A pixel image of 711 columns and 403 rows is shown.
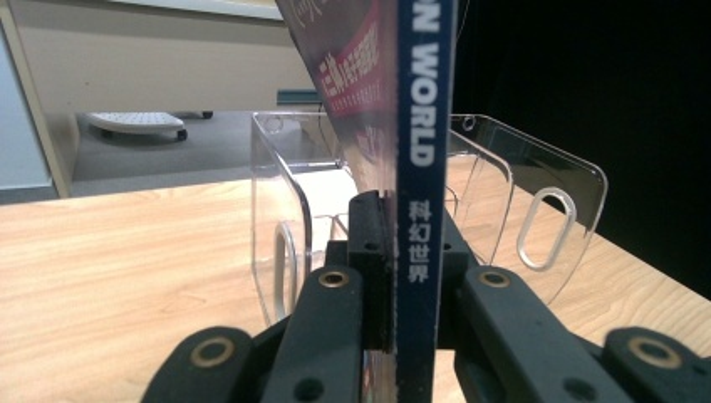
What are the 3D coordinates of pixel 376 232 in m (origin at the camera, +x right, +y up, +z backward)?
(0.005, -0.007, -0.089)

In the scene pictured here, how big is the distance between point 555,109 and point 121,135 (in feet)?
6.459

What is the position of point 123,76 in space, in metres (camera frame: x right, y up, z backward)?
(-0.791, 0.426, -1.228)

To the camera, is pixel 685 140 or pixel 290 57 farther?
pixel 290 57

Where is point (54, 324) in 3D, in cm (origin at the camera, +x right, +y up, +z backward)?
(-21.0, -8.6, -25.2)

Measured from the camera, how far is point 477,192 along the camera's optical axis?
1.260ft

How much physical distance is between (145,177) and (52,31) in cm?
60.4

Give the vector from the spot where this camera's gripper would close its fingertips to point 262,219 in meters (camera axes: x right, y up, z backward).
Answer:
(-0.078, -0.005, -0.154)

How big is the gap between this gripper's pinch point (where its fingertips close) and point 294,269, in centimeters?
10.0

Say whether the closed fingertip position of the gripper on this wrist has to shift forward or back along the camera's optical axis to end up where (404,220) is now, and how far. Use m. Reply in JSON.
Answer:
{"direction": "back", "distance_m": 0.059}

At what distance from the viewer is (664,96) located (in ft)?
3.340

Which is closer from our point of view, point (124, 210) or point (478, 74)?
point (124, 210)

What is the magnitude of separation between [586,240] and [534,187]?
62mm

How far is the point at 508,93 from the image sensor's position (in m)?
1.493

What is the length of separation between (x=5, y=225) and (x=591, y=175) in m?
0.505

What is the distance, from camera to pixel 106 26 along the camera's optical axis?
1133 millimetres

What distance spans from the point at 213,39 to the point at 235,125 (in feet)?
2.888

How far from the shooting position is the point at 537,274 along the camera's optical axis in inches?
13.58

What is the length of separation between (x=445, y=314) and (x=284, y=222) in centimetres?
15.0

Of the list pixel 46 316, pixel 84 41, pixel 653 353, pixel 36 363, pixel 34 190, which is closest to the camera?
pixel 653 353

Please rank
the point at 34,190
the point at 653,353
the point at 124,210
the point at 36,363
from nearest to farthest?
the point at 653,353 → the point at 36,363 → the point at 124,210 → the point at 34,190

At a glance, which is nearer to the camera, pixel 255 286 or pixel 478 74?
pixel 255 286

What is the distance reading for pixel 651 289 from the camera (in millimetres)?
409

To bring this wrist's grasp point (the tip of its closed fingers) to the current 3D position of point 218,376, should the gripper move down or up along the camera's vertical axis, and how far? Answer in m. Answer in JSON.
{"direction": "down", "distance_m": 0.018}

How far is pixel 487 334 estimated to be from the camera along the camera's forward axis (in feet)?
0.199

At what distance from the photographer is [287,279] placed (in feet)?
0.769

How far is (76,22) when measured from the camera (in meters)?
1.097
